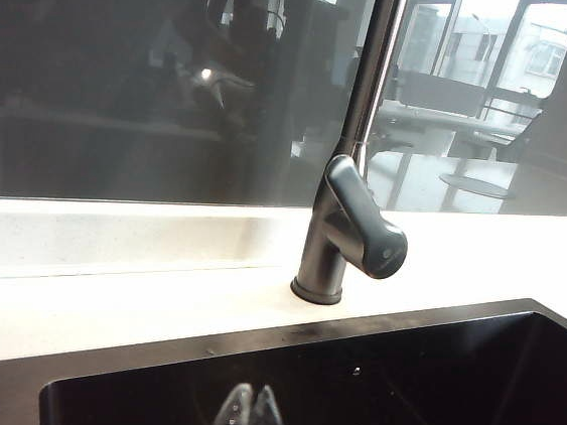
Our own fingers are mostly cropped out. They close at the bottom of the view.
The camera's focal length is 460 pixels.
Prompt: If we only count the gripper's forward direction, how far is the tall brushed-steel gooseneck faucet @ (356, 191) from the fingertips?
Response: about 20.3 cm

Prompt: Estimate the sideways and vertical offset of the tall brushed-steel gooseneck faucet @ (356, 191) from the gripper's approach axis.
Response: right by 4.4 cm, then down by 4.6 cm

